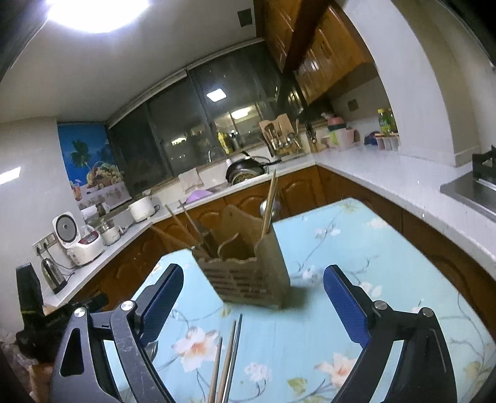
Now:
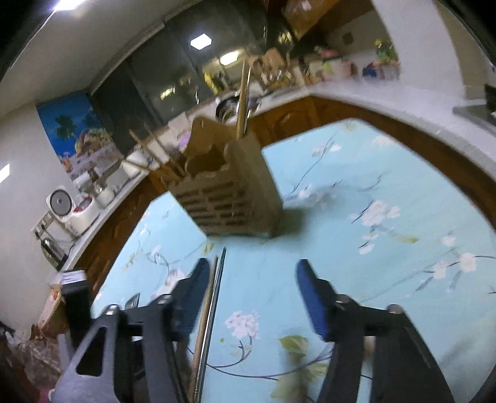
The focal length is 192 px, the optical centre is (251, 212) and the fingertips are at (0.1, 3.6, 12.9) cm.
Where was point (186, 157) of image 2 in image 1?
[215, 240]
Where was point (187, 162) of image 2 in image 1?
[220, 247]
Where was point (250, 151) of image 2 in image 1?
[271, 245]
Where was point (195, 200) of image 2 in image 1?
[220, 275]
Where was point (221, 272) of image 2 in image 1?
[239, 333]
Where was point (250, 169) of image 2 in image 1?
[270, 260]
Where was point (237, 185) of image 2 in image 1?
[260, 272]
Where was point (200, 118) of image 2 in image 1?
[230, 208]
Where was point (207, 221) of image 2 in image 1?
[227, 291]
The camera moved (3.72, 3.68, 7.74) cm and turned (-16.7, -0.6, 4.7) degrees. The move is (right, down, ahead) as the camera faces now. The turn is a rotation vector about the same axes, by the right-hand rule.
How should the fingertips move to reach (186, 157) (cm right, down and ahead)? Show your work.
In image 1: (215, 240)
Lens distortion: too large to triangulate
Depth ≈ 30.1 cm
Right of the camera ≈ -11.0 cm
Down from the camera ≈ -9.1 cm
From the fingertips = (right, down, depth) - fingertips = (-11.0, -9.1, 30.1) - (0.1, 3.6, 12.9) = (-11.1, -12.7, 17.2) cm
Between the fingers? no
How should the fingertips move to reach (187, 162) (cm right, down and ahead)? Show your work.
In image 1: (220, 247)
Lens distortion: too large to triangulate
Depth ≈ 24.0 cm
Right of the camera ≈ -8.6 cm
Down from the camera ≈ -6.7 cm
From the fingertips = (right, down, depth) - fingertips = (-8.6, -6.7, 24.0) - (0.1, 3.6, 12.9) = (-8.7, -10.3, 11.1) cm
Between the fingers? no
